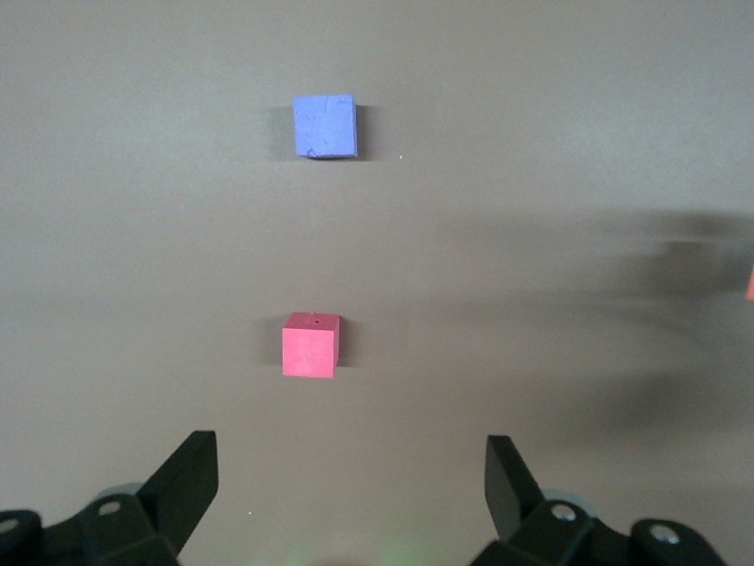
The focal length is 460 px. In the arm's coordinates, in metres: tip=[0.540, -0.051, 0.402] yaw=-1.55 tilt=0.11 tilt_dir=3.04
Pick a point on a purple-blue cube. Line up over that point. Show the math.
Purple-blue cube: at (323, 118)
Spot straight below the gripper: (376, 273)
Offset right in the picture ≈ -0.049 m
Offset up in the picture ≈ 0.173 m
Picture right, in the arm's axes = (cos(yaw), sin(yaw)) = (cos(-1.55), sin(-1.55)) = (0.021, -1.000)
Picture up, in the arm's axes = (-sin(yaw), cos(yaw)) = (1.000, 0.021)
Move = offset right × picture right + offset up × picture up = -0.049 × (0.021, -1.000) + 0.173 × (1.000, 0.021) = (0.172, 0.053) m
Target = tip + move = (0.540, -0.051) + (0.172, 0.053) = (0.712, 0.002) m
Length of the move = √(0.172² + 0.053²) = 0.180 m
Lined up already (within 0.02 m)? 0.180 ≥ 0.02, so no
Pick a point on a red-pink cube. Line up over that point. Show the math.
Red-pink cube: at (310, 333)
Spot straight below the gripper: (376, 273)
Offset right in the picture ≈ -0.075 m
Offset up in the picture ≈ -0.059 m
Picture right, in the arm's axes = (cos(yaw), sin(yaw)) = (cos(-1.55), sin(-1.55)) = (0.021, -1.000)
Picture up, in the arm's axes = (-sin(yaw), cos(yaw)) = (1.000, 0.021)
Move = offset right × picture right + offset up × picture up = -0.075 × (0.021, -1.000) + (-0.059) × (1.000, 0.021) = (-0.061, 0.074) m
Target = tip + move = (0.540, -0.051) + (-0.061, 0.074) = (0.479, 0.023) m
Length of the move = √((-0.061)² + 0.074²) = 0.096 m
Lined up already (within 0.02 m)? 0.096 ≥ 0.02, so no
